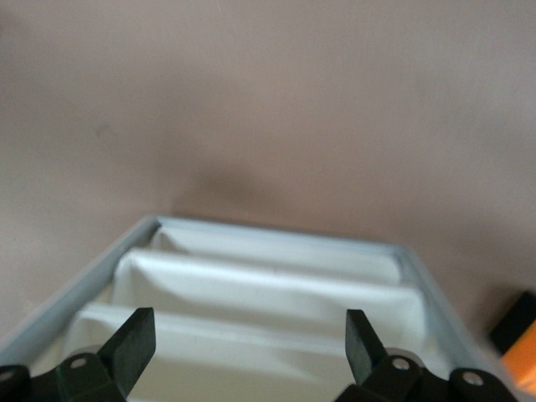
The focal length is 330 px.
<question>The stepped white drawers at (268, 285): still ahead of the fingertips after they advance 26 cm in the direction they face? Answer yes or no.</question>
<answer>No.</answer>
<question>Would the tool's pointing direction hit within 3.9 cm of the stepped white drawers at (268, 285)? Answer yes or no.</question>
<answer>Yes.</answer>
